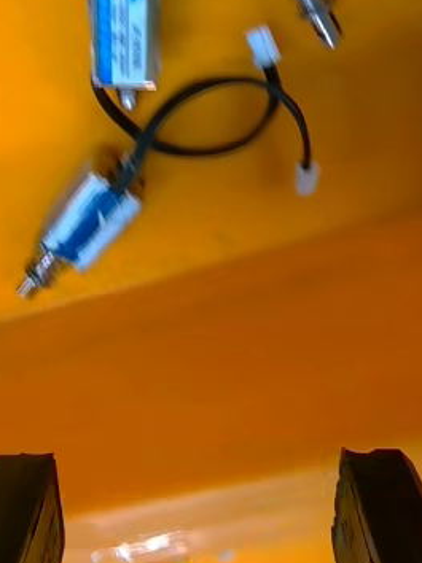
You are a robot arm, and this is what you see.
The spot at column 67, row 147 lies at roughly 15.8 centimeters from the camera.
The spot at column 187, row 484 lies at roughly 14.9 centimeters from the camera.
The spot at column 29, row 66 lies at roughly 14.1 centimeters from the camera.
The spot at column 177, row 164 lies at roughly 16.3 centimeters from the camera.
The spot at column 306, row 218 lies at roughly 17.7 centimeters from the camera.
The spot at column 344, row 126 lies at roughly 15.7 centimeters from the camera.
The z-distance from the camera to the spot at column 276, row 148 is 16.1 centimeters.
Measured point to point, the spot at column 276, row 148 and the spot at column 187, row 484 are 8.3 centimeters apart.
